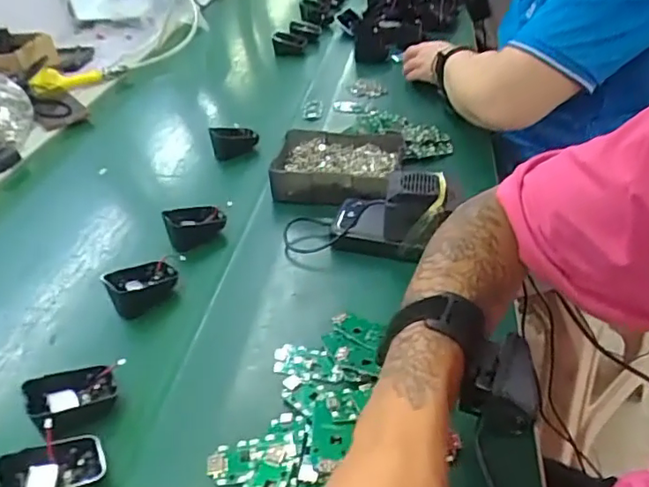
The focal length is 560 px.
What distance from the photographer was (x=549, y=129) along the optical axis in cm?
76.7

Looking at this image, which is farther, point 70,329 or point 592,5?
point 592,5

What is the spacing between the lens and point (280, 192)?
0.69 m

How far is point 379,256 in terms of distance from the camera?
23.82 inches

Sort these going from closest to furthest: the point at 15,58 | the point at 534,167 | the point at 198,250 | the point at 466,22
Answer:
1. the point at 534,167
2. the point at 198,250
3. the point at 15,58
4. the point at 466,22

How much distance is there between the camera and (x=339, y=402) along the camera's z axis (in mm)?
440

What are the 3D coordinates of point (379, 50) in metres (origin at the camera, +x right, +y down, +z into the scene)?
(0.112, -0.391, 1.138)

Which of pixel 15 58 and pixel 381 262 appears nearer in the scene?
pixel 381 262

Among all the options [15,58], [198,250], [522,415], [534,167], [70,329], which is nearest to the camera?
[522,415]

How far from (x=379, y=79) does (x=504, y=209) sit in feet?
2.22

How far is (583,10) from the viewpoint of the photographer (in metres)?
0.69

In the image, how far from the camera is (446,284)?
1.166 ft

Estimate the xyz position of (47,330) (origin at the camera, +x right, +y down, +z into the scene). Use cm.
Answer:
(-28.1, 8.8, 56.8)

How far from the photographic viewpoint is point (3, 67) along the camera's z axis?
1.06m

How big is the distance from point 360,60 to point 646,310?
32.51 inches

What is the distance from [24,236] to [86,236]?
0.876 ft

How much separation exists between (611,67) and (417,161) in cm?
26.2

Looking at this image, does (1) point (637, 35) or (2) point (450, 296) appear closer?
(2) point (450, 296)

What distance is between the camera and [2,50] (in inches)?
41.62

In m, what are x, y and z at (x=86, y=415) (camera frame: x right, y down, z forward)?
(-0.192, 0.140, 0.454)

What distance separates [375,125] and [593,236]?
1.771ft

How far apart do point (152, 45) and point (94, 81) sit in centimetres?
25.2

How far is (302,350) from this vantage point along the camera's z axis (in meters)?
0.50
